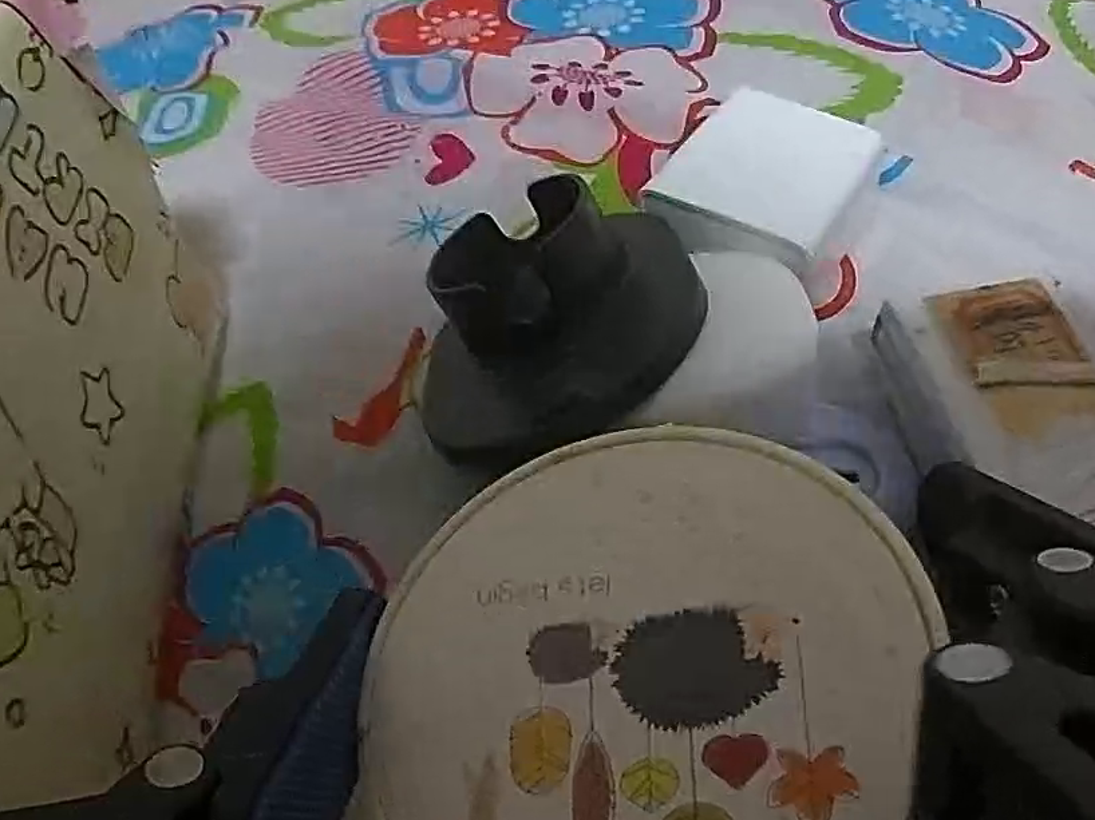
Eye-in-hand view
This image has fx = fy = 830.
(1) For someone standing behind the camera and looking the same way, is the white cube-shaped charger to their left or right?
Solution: right
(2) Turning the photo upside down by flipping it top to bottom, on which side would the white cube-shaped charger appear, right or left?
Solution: right
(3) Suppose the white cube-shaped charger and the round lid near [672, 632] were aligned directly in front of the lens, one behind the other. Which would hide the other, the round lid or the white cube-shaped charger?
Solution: the round lid
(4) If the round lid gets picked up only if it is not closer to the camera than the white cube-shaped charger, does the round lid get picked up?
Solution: no
